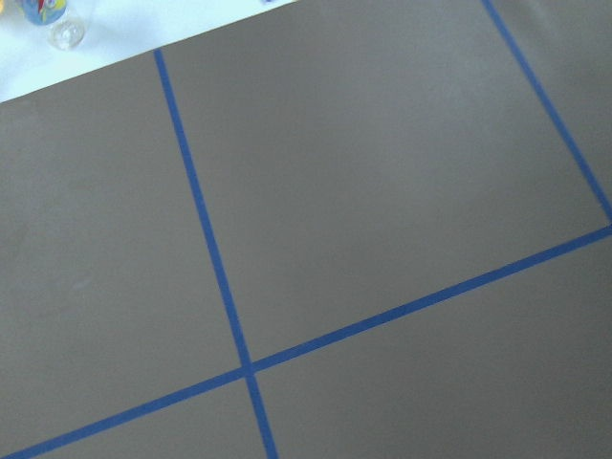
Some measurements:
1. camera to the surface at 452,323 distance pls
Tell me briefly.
43.4 centimetres, roughly.
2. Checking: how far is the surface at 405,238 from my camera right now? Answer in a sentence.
The depth is 46.1 centimetres.
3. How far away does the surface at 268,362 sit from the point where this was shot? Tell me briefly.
43.2 centimetres from the camera.
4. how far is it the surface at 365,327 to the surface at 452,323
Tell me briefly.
Just about 8.5 centimetres.
